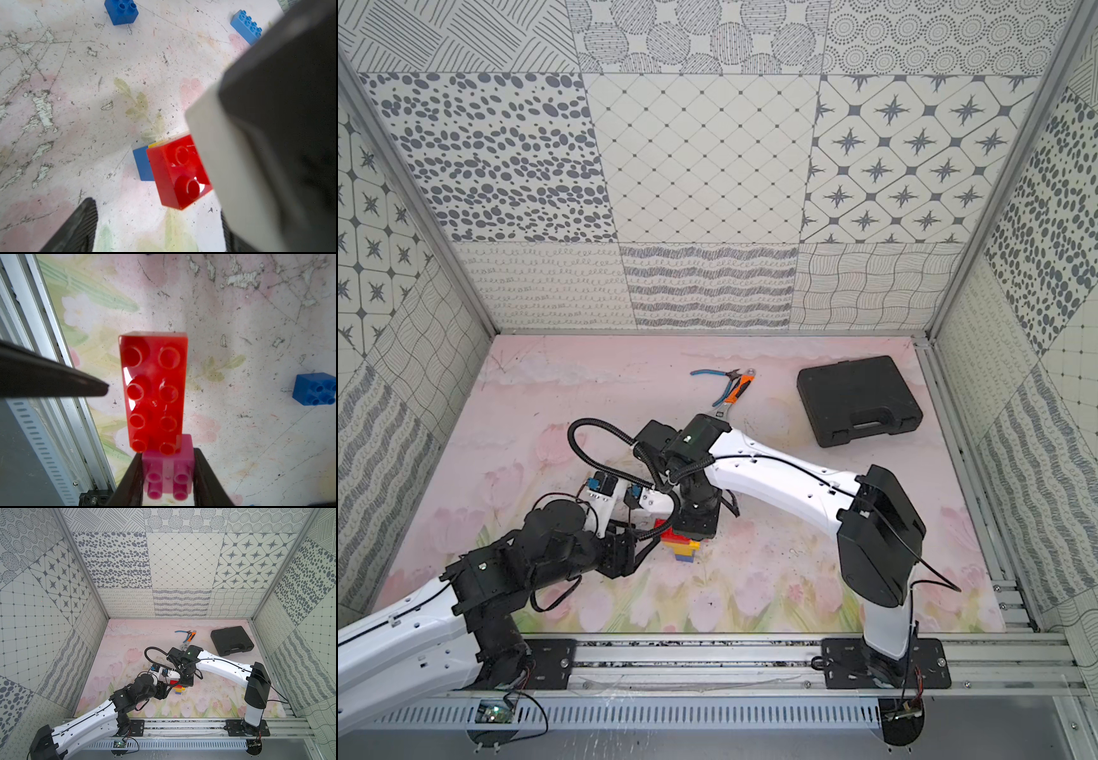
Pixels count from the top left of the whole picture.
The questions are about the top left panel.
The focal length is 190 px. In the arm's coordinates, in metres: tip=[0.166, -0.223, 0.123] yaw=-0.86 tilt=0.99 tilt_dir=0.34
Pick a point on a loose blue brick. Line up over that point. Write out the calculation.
Loose blue brick: at (121, 6)
Spot straight below the gripper: (103, 200)
Gap right in the picture ≈ -0.007 m (measured in the arm's xy plane; from this camera angle, the point appears right of the landing spot)
Gap up in the picture ≈ 0.203 m
Picture right, in the arm's axes = (cos(yaw), sin(yaw)) = (cos(-0.86), sin(-0.86)) = (0.652, -0.758)
Picture up, in the arm's axes = (-sin(yaw), cos(yaw)) = (0.758, 0.652)
Move = gap right · picture right + gap up · picture up = -0.007 · (0.652, -0.758) + 0.203 · (0.758, 0.652) = (0.149, 0.138) m
New position = tip + move = (0.166, -0.223) + (0.149, 0.138) = (0.315, -0.085) m
Length of the move = √(0.149² + 0.138²) = 0.203 m
Lined up before the move (within 0.02 m)? 0.203 ≥ 0.02, so no
